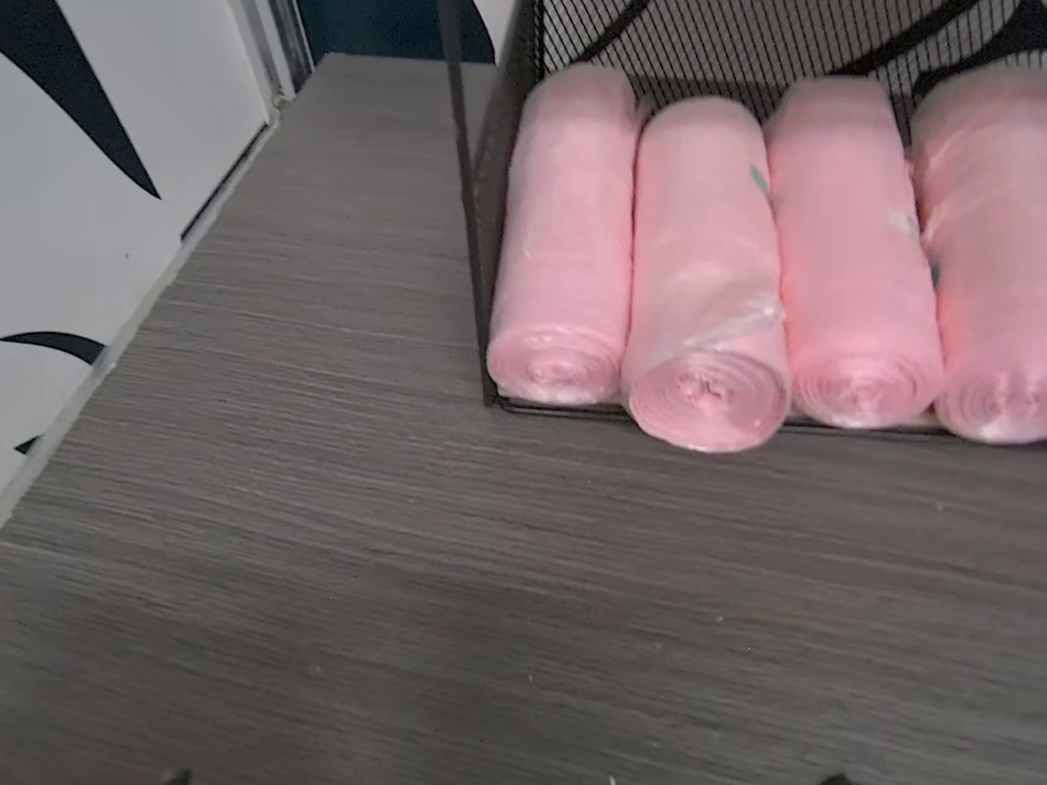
Question: If this picture were projected onto a translucent screen, which side would the pink rolls be on for someone watching from behind it: left or right?
Answer: left

Question: After a vertical flip (top swapped with bottom), which half of the image would the pink rolls be in, left or right?
Answer: right

